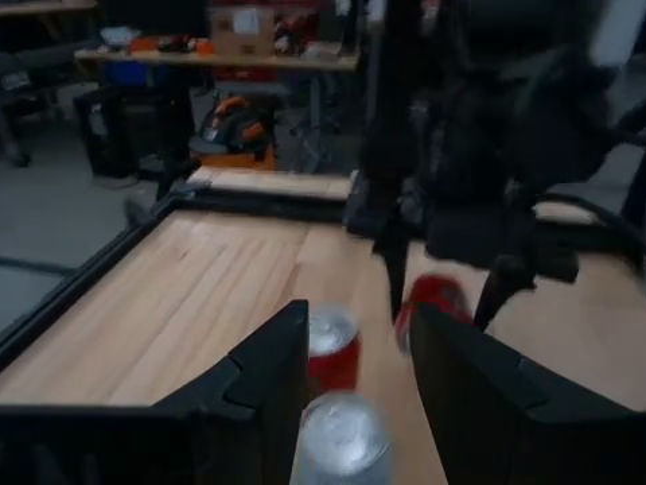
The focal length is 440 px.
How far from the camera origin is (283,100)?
366.5 cm

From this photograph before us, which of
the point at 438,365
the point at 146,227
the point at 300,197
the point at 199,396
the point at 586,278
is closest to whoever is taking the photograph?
the point at 199,396

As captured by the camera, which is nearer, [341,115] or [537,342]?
[537,342]

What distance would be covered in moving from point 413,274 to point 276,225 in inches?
9.73

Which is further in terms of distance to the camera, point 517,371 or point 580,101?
point 580,101

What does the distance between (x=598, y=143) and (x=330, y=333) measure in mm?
216

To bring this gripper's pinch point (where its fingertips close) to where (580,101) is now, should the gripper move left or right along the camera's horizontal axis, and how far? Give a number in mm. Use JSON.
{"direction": "right", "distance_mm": 142}

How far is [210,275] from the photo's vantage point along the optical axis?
60.7cm

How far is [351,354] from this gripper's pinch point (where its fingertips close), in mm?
227

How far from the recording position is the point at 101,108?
2.769 meters

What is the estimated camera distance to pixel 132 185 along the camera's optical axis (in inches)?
114.21

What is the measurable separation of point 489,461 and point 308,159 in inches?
124.19

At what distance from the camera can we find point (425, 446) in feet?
1.264

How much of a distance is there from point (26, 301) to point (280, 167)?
5.279ft

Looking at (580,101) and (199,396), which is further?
(580,101)

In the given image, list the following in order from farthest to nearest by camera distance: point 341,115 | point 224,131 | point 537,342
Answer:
1. point 341,115
2. point 224,131
3. point 537,342

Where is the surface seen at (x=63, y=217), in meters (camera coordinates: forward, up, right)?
(2.516, 0.144, -1.505)

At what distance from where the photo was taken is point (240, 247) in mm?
670

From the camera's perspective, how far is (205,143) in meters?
2.306

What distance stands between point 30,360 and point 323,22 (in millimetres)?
3062

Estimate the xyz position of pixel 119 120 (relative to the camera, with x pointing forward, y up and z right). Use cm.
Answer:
(281.2, 78.8, -132.0)

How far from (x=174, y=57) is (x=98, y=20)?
1.241m

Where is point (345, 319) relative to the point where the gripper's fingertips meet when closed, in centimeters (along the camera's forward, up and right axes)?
(23.3, -4.1, 0.7)

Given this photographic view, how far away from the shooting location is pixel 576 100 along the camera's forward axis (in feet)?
0.842

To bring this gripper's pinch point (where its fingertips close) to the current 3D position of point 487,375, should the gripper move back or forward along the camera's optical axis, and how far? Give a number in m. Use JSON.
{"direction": "back", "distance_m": 0.042}

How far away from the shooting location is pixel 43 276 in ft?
6.640

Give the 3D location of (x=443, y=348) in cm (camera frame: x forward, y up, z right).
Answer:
(8.3, -2.0, 2.3)
